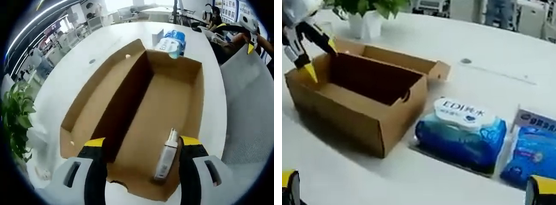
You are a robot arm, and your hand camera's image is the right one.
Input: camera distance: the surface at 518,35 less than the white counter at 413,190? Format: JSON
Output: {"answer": false}
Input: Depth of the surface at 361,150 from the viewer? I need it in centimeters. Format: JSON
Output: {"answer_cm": 34.0}
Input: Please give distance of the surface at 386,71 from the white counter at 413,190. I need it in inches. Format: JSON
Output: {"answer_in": 9.9}
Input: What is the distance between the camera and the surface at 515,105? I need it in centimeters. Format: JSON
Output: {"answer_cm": 45.6}
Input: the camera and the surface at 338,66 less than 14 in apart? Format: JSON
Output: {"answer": false}
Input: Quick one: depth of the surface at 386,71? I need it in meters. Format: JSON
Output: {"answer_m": 0.421}
